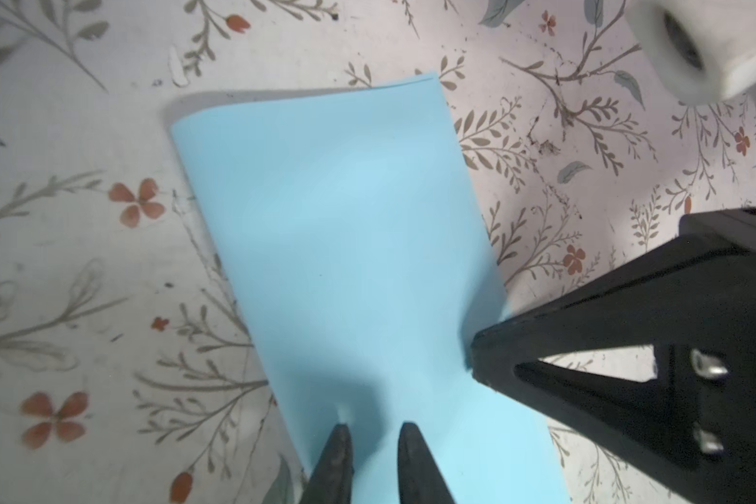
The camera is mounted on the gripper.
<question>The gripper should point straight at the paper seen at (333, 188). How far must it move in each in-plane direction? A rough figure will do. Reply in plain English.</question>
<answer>To center the paper on the tool axis, the gripper moves 0 in to the left and 2 in up.</answer>
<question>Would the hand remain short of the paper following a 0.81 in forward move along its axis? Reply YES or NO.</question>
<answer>YES</answer>
